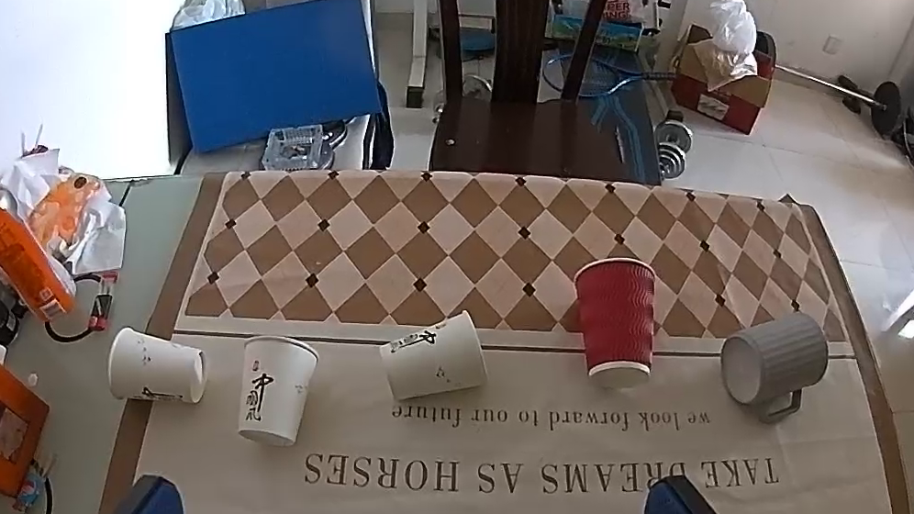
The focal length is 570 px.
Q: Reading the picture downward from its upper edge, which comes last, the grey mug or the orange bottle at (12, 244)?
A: the grey mug
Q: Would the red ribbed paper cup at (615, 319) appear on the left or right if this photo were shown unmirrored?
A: right
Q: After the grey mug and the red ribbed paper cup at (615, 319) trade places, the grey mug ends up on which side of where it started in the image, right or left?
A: left
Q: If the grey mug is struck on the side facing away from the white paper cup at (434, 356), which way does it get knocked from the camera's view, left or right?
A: left
